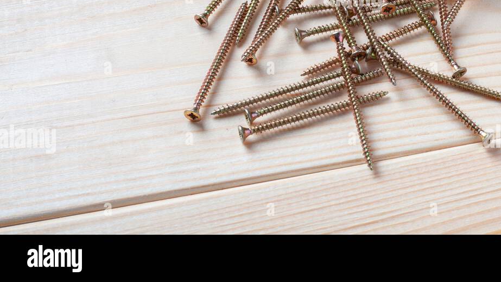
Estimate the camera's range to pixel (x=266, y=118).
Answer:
31.7 cm.
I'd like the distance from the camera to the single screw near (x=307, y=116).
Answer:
31.3 cm.
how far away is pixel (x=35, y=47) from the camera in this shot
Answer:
33.3 cm.
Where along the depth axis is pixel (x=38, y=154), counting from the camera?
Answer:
31.2 cm.
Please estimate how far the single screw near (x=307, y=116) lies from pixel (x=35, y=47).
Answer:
9.7 cm.
